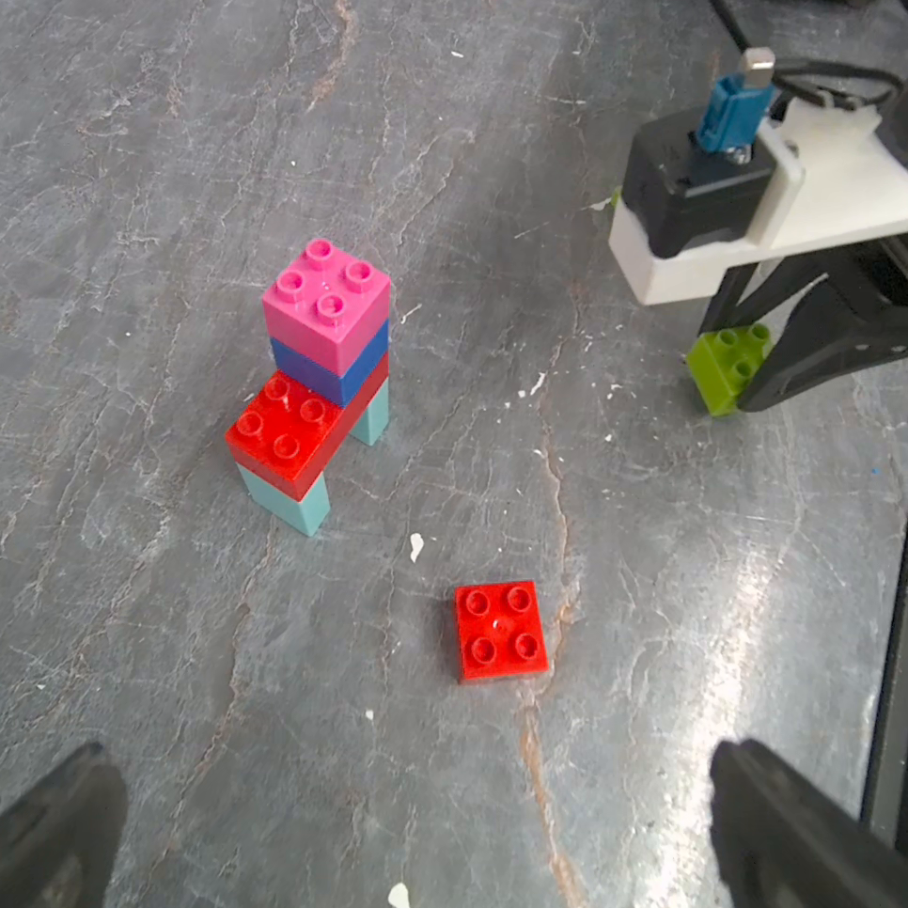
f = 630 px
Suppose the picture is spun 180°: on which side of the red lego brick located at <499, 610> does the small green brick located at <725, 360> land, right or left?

Left.

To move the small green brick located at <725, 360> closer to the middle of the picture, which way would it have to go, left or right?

Left.

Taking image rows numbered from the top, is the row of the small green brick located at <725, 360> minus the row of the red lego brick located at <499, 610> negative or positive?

Negative.

